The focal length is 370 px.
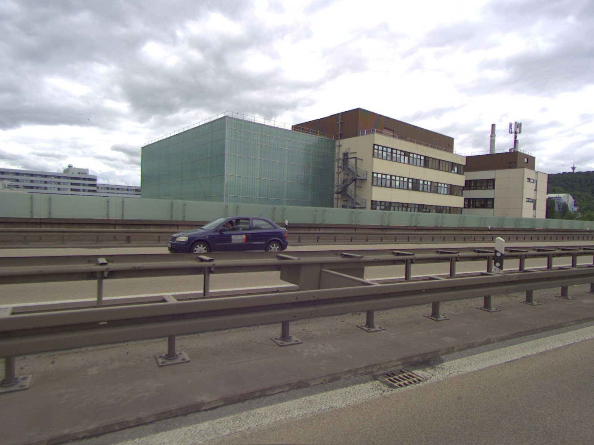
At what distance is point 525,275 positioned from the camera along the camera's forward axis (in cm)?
646

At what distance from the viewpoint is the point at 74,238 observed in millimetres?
16194

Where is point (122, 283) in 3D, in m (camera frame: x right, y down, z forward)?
(-3.20, 1.07, 6.55)

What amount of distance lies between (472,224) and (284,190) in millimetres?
30022

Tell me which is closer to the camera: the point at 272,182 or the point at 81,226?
the point at 81,226

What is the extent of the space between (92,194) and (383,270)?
13870 millimetres

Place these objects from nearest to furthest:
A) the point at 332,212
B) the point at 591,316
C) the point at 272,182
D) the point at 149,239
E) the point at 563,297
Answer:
the point at 591,316 < the point at 563,297 < the point at 149,239 < the point at 332,212 < the point at 272,182

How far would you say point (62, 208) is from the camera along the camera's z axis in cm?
1598

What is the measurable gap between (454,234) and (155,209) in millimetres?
24336

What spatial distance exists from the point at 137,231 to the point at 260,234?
735 centimetres

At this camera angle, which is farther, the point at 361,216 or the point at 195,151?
the point at 195,151

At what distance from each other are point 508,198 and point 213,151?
63338mm

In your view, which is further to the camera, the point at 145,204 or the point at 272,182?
the point at 272,182

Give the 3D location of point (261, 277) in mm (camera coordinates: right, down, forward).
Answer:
(-770, 1116, 7738)

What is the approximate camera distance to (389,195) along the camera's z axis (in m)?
61.0

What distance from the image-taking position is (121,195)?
17.2 metres

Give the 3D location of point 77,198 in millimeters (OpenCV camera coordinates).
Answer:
(-9982, -1074, 16188)

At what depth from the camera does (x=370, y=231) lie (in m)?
24.3

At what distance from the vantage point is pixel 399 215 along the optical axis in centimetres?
2781

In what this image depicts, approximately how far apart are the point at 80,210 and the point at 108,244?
8.58ft

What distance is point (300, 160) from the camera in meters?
58.4

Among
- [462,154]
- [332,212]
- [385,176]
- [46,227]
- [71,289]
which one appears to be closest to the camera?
[71,289]

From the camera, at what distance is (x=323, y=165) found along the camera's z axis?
6203 centimetres
